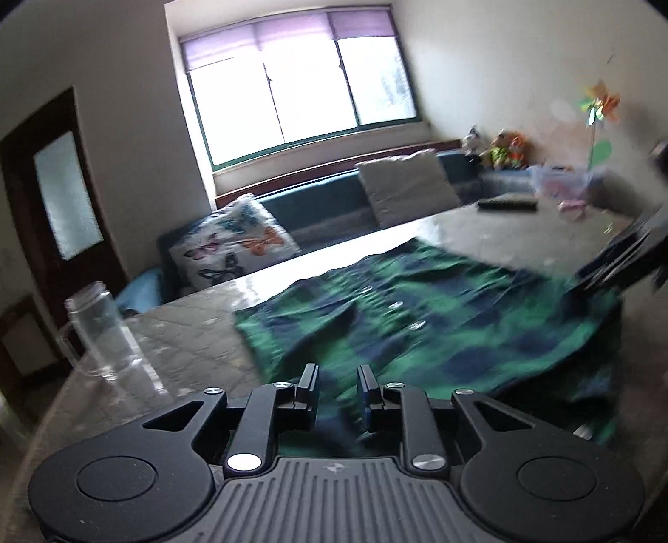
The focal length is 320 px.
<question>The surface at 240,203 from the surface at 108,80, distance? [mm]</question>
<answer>1394 millimetres</answer>
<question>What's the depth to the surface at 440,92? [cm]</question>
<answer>236.9 centimetres</answer>
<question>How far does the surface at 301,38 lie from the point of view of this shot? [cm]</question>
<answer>231.3 centimetres</answer>
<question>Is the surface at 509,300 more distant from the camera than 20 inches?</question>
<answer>no</answer>
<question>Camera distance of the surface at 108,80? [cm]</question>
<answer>143.2 centimetres</answer>
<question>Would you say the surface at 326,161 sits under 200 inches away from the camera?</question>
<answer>yes</answer>
